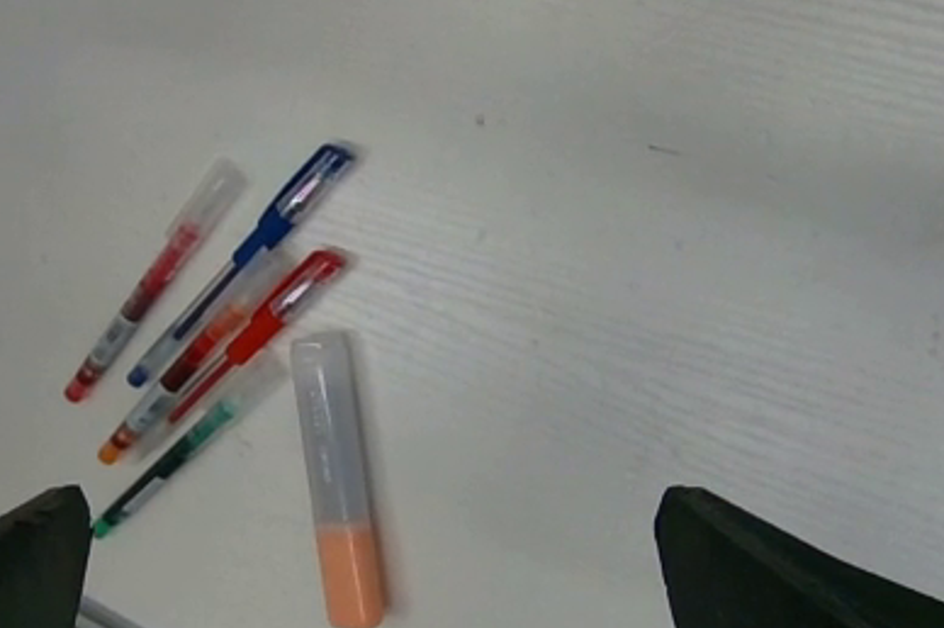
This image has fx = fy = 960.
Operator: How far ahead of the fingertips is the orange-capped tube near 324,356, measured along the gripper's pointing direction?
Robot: ~16.6 cm
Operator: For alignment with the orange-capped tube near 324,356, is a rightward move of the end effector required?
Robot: No
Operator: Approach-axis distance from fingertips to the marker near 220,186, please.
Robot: ~22.2 cm
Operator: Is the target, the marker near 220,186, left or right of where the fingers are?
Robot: Left
